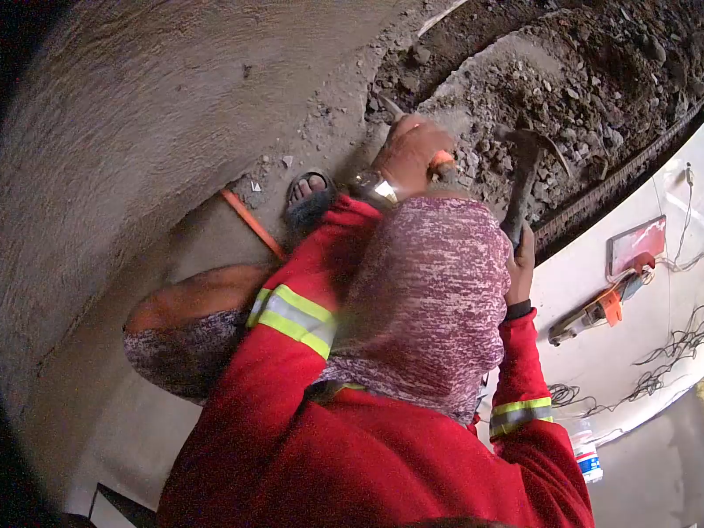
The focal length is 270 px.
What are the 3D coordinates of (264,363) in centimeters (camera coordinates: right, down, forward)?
(-9.8, 10.6, 27.0)

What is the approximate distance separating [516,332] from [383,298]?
246 millimetres

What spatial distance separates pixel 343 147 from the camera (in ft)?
1.643

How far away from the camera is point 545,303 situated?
0.522 meters

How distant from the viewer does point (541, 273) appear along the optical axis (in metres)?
0.485

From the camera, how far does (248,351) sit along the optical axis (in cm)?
27.1

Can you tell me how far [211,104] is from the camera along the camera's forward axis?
21.1 cm

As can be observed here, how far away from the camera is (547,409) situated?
286 mm

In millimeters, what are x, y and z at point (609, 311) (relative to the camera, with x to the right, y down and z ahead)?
(623, 119, 430)

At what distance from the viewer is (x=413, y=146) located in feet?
1.064

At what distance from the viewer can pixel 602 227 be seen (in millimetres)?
381

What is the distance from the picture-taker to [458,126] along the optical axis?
0.418 meters

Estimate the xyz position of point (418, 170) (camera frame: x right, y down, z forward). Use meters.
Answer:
(0.086, -0.124, 0.336)
